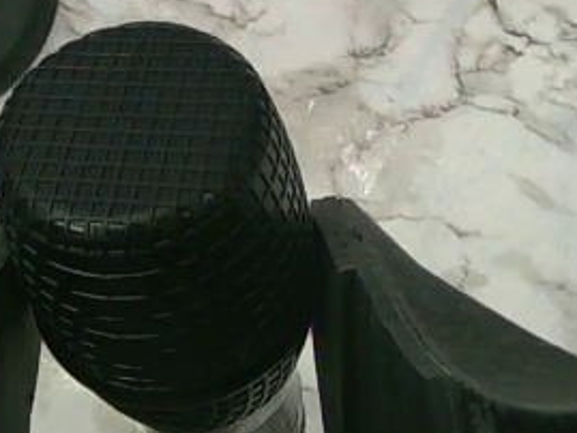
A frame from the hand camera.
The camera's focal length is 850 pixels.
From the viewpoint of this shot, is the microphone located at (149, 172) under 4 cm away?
No.
